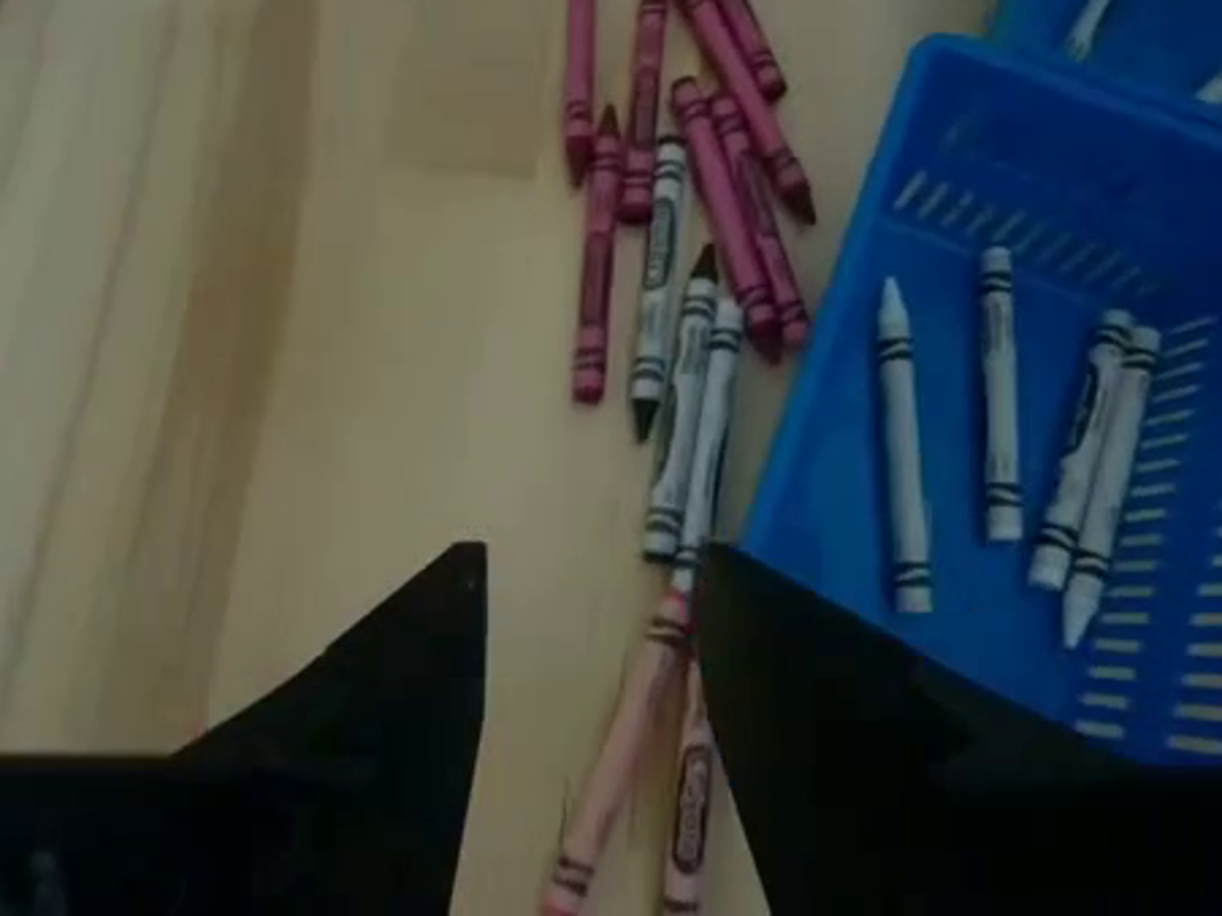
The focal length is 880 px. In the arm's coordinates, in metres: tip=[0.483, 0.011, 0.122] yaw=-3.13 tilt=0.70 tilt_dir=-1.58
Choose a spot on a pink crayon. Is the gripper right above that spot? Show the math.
Pink crayon: pixel (713, 174)
Spot straight below the gripper: (552, 673)
Offset right in the image: about 0.048 m
Offset up in the image: about 0.137 m
Image right, in the arm's axes = (cos(yaw), sin(yaw)) = (cos(-3.13), sin(-3.13)) = (-1.000, -0.012)
Image up, in the arm's axes = (-sin(yaw), cos(yaw)) = (0.012, -1.000)
Move = offset right * image right + offset up * image up = 0.048 * (-1.000, -0.012) + 0.137 * (0.012, -1.000) = (-0.046, -0.138) m
Goal = tip + move = (0.483, 0.011) + (-0.046, -0.138) = (0.437, -0.127) m
Length of the move = sqrt((-0.046)^2 + (-0.138)^2) = 0.145 m
Lined up (within 0.02 m)? 0.145 >= 0.02, so no
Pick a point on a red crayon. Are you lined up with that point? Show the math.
Red crayon: pixel (654, 6)
Spot straight below the gripper: (552, 673)
Offset right in the image: about 0.033 m
Offset up in the image: about 0.196 m
Image right, in the arm's axes = (cos(yaw), sin(yaw)) = (cos(-3.13), sin(-3.13)) = (-1.000, -0.012)
Image up, in the arm's axes = (-sin(yaw), cos(yaw)) = (0.012, -1.000)
Move = offset right * image right + offset up * image up = 0.033 * (-1.000, -0.012) + 0.196 * (0.012, -1.000) = (-0.031, -0.196) m
Goal = tip + move = (0.483, 0.011) + (-0.031, -0.196) = (0.452, -0.185) m
Length of the move = sqrt((-0.031)^2 + (-0.196)^2) = 0.198 m
Lined up (within 0.02 m)? 0.198 >= 0.02, so no
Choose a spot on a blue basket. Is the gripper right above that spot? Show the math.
Blue basket: pixel (1166, 220)
Spot straight below the gripper: (552, 673)
Offset right in the image: about 0.156 m
Offset up in the image: about 0.108 m
Image right, in the arm's axes = (cos(yaw), sin(yaw)) = (cos(-3.13), sin(-3.13)) = (-1.000, -0.012)
Image up, in the arm's axes = (-sin(yaw), cos(yaw)) = (0.012, -1.000)
Move = offset right * image right + offset up * image up = 0.156 * (-1.000, -0.012) + 0.108 * (0.012, -1.000) = (-0.155, -0.110) m
Goal = tip + move = (0.483, 0.011) + (-0.155, -0.110) = (0.328, -0.099) m
Length of the move = sqrt((-0.155)^2 + (-0.110)^2) = 0.190 m
Lined up (within 0.02 m)? 0.190 >= 0.02, so no
